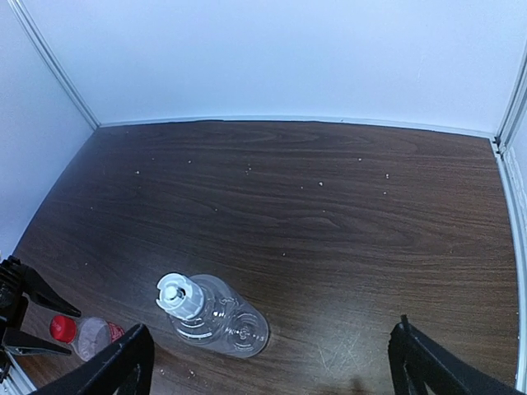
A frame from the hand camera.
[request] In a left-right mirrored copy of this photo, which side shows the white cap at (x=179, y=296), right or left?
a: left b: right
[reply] b
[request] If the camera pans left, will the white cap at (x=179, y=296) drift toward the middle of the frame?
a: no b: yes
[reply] b
